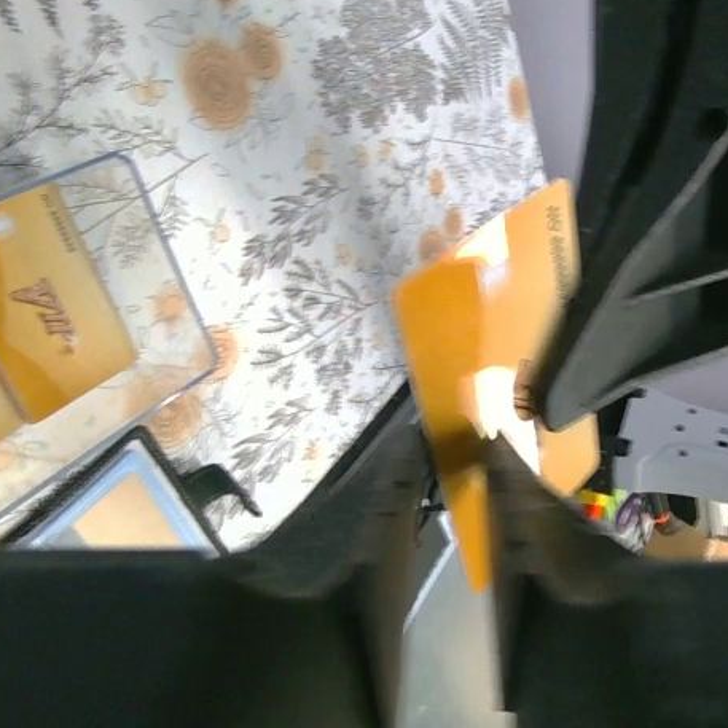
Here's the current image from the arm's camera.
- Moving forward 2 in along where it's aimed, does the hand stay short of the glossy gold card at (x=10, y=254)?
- yes
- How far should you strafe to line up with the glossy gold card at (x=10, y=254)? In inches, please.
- left by 7 in
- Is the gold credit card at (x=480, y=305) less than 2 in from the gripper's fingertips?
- yes
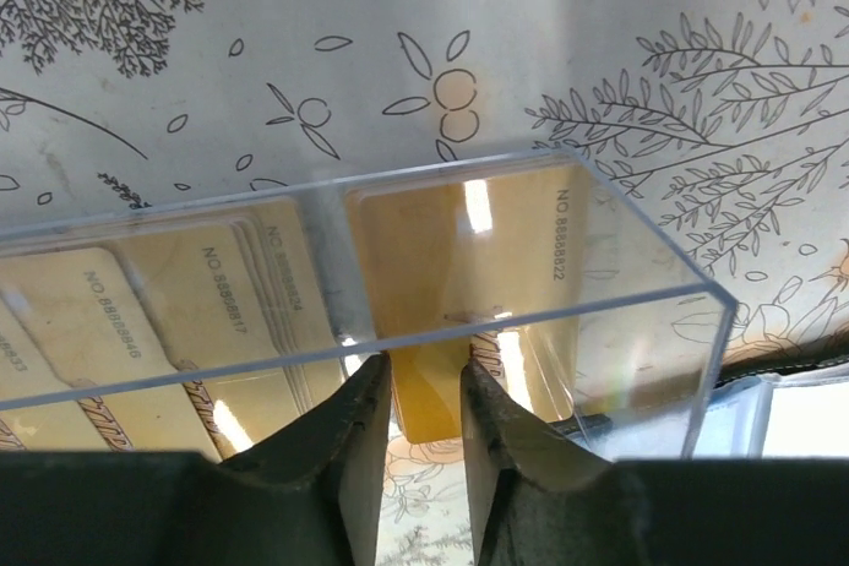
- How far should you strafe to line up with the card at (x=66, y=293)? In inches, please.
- left by 3 in
